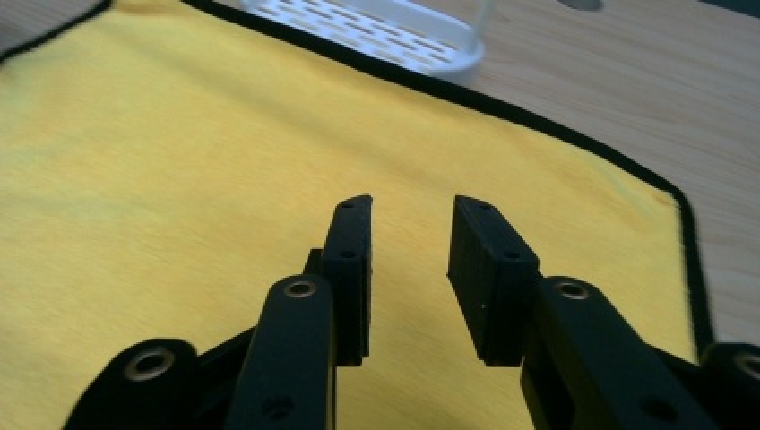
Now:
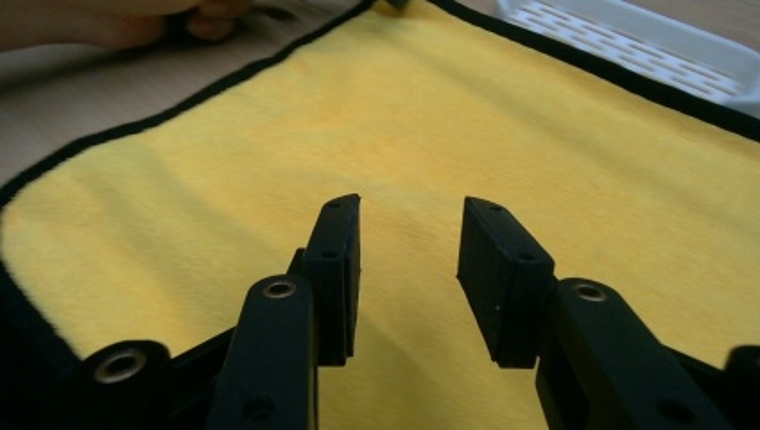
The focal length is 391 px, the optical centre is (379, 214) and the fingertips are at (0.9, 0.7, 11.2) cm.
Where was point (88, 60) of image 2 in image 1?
out of view
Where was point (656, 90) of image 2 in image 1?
[376, 66]
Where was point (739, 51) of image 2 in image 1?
[454, 24]
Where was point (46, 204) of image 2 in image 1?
out of view
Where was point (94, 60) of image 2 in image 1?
out of view
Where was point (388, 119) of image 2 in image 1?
[109, 126]
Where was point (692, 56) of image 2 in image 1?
[424, 31]
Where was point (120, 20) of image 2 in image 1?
out of view
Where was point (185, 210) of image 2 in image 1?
out of view
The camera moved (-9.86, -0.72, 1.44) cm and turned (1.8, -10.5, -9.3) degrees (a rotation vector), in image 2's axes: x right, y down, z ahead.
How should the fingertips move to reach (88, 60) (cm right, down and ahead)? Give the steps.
Same point in image 1: out of view, so can't triangulate
Estimated depth ≈ 22.3 cm
Right of the camera ≈ -16.8 cm
Down from the camera ≈ -8.9 cm
Offset = (right, down, depth) - fingertips = (-16.8, -8.9, 22.3) - (0.9, 0.7, 11.2) = (-17.7, -9.6, 11.1) cm
Between the fingers? no
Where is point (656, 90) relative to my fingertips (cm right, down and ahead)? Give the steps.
Same point in image 1: (376, 66)
Lens distortion: small
Without the rotation = (376, 66) rotated by (-1.8, 10.5, 9.3) degrees = (471, 84)
Shift in x = 471 - 656 = -185 px
Pixels from centre = 471 - 379 = 92 px
Depth = (focal length * move right - pixels from centre * move ahead) / shift = (391 * (-9.86) - 92 * 1.44) / (-185) = (-3855.26 - 132.48) / (-185) = -3987.74 / (-185) = 21.6 cm
Right of the camera ≈ 15.5 cm
Down from the camera ≈ -6.9 cm
Offset = (right, down, depth) - fingertips = (15.5, -6.9, 21.6) - (0.9, 0.7, 11.2) = (14.6, -7.6, 10.4) cm
Between the fingers? no
